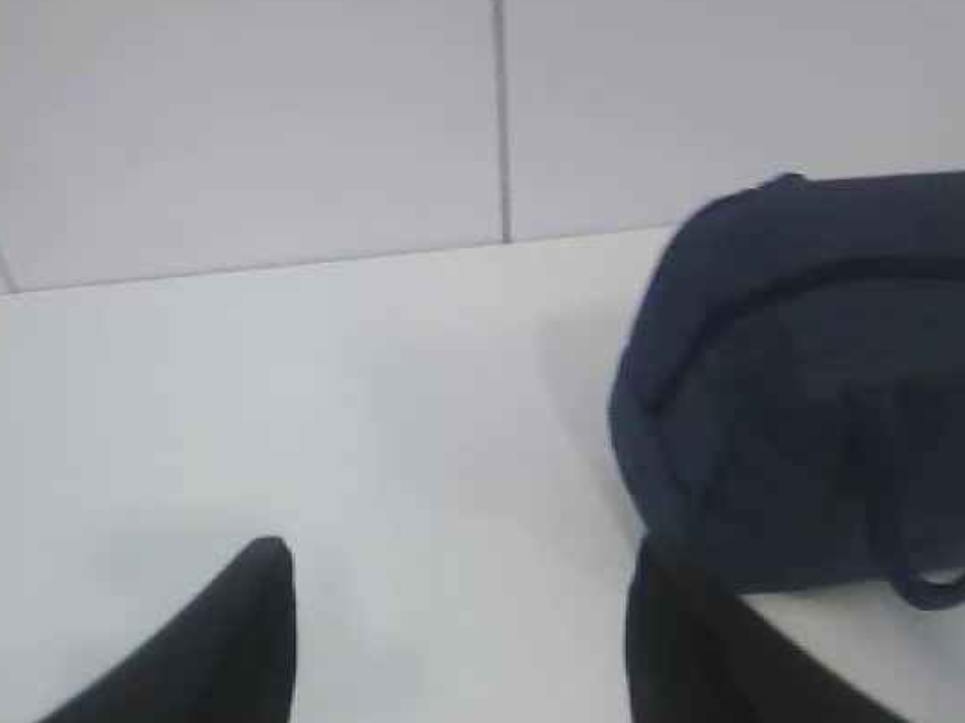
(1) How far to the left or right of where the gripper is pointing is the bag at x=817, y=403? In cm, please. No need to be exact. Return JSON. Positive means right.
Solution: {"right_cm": 12}
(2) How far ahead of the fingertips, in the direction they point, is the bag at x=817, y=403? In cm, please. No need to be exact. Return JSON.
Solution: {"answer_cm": 18}
